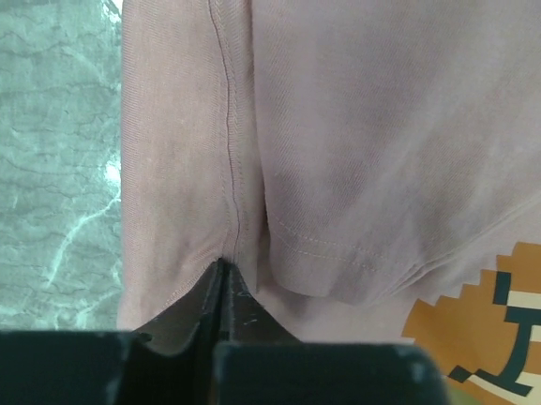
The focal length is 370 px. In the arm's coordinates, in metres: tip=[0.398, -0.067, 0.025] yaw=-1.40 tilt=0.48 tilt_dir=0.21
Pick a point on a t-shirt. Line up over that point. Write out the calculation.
T-shirt: pixel (344, 147)
Where the gripper would land: (226, 261)
Offset right in the image ~ 0.040 m
Offset up in the image ~ 0.052 m
Image right, in the arm's axes = (cos(yaw), sin(yaw)) = (cos(-1.40), sin(-1.40)) = (0.170, -0.985)
Image up, in the arm's axes = (-sin(yaw), cos(yaw)) = (0.985, 0.170)
Move = offset right * image right + offset up * image up = 0.040 * (0.170, -0.985) + 0.052 * (0.985, 0.170) = (0.058, -0.031) m
New position = tip + move = (0.398, -0.067) + (0.058, -0.031) = (0.456, -0.098) m
Distance to move = sqrt(0.058**2 + (-0.031)**2) = 0.066 m
Lined up before moving (within 0.02 m)? 0.066 >= 0.02, so no
